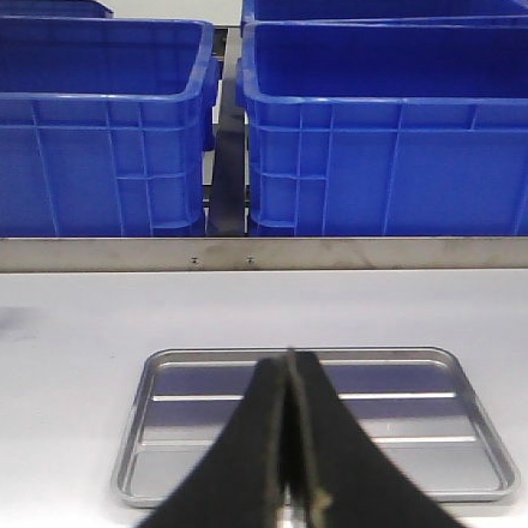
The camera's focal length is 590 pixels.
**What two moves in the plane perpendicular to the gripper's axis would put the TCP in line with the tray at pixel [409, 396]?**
Move 9.0 centimeters to the right and 17.8 centimeters down.

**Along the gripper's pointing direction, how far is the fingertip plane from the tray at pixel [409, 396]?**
25.0 centimeters in the pointing direction.

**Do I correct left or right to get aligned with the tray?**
Right!

